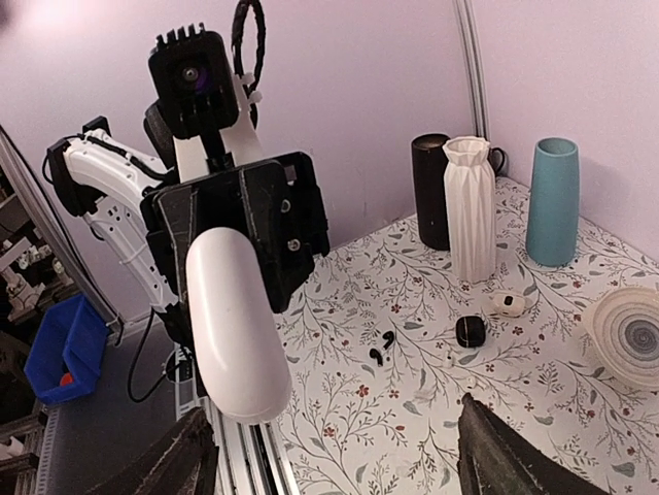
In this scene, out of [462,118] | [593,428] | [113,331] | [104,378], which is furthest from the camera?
[462,118]

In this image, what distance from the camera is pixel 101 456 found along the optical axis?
455 mm

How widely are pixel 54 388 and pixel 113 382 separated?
5.69 inches

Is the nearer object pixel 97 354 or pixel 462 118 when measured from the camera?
pixel 97 354

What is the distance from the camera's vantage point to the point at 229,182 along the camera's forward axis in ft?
0.56

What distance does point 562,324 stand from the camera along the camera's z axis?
17.66 inches

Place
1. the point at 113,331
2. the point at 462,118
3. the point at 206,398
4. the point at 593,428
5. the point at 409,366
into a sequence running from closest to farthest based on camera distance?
1. the point at 593,428
2. the point at 409,366
3. the point at 206,398
4. the point at 113,331
5. the point at 462,118

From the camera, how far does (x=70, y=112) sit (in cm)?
50.8

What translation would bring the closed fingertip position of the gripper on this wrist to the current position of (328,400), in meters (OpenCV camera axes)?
(-0.004, 0.170, 0.381)

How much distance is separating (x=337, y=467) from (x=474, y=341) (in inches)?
10.12

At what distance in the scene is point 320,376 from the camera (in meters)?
0.51

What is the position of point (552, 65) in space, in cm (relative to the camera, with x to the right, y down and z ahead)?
(42.9, -34.8, 52.5)

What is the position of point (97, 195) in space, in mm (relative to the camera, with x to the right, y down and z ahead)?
(-325, -70, 413)

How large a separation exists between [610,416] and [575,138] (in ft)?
1.67

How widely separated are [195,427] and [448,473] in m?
0.38

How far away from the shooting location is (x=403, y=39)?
2.167 ft

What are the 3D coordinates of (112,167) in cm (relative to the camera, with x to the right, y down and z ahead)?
(-23.8, -8.5, 32.7)

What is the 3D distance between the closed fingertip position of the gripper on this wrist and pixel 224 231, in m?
0.07

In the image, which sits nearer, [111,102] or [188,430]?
[188,430]

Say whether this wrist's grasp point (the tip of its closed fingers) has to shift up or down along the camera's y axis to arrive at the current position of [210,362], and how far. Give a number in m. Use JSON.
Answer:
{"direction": "up", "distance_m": 0.021}

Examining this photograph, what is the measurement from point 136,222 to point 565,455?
25.42 inches

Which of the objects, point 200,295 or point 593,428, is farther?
point 593,428

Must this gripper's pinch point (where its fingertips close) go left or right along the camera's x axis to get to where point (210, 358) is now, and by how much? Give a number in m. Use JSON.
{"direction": "left", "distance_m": 0.033}

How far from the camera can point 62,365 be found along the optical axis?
63.7 centimetres

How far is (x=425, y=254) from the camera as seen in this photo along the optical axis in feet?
2.21

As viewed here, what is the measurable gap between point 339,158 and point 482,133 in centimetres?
39.2

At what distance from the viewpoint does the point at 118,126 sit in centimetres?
55.9
